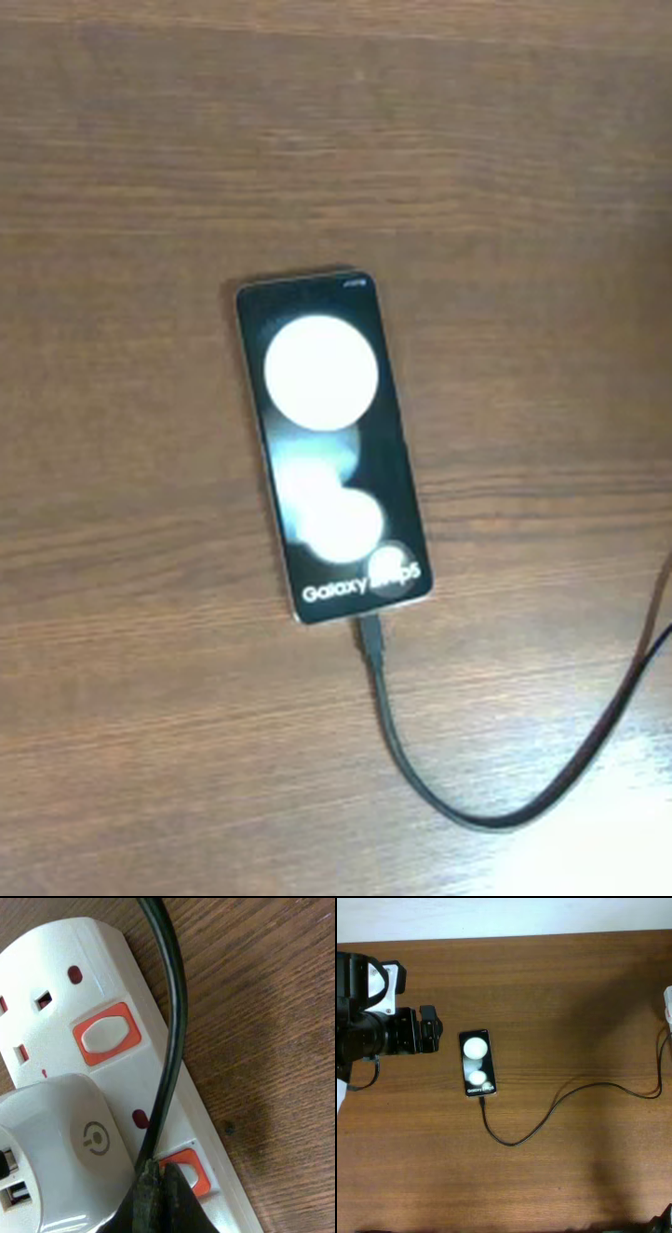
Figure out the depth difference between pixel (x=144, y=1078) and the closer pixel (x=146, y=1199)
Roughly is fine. 3 cm
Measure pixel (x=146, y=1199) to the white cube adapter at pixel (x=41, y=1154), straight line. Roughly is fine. 3 cm
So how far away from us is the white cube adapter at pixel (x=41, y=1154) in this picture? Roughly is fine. 8 cm
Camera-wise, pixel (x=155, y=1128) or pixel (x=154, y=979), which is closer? pixel (x=155, y=1128)
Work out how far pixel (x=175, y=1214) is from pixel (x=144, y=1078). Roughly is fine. 5 cm
